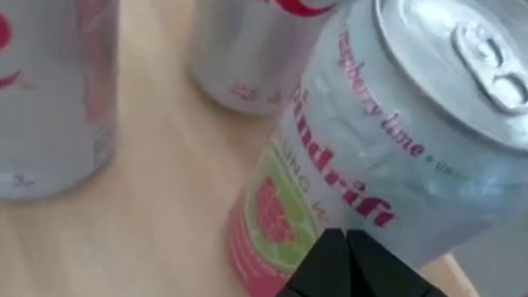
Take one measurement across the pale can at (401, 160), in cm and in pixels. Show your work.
Physical size ≈ 5.9 cm
Edge pixels: (312, 52), (467, 239)
Size in pixels = √((467 - 312)² + (239 - 52)²) = 243 px
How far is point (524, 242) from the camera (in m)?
1.357
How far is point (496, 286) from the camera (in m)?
1.235
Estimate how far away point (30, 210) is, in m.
0.166
